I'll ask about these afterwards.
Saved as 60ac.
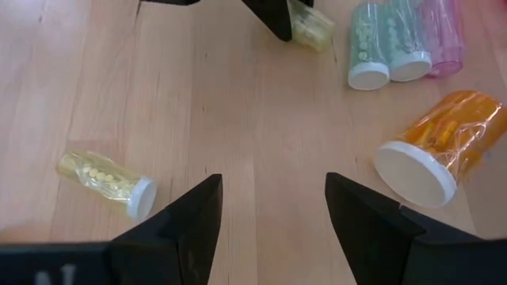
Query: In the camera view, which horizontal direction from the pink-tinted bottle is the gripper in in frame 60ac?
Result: Left.
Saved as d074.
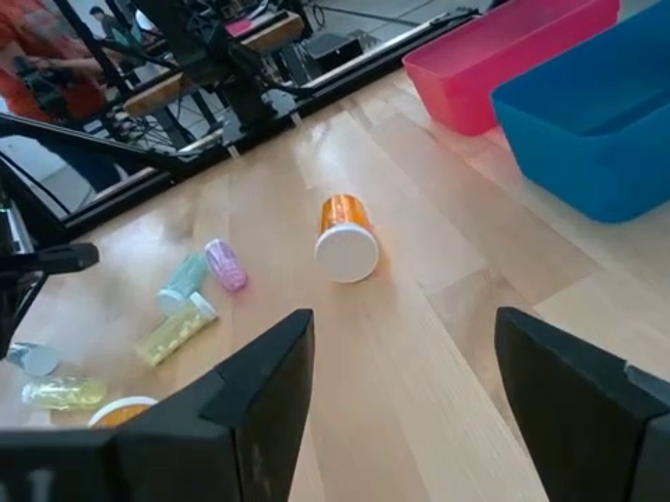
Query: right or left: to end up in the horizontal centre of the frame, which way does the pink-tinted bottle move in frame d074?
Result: Right.
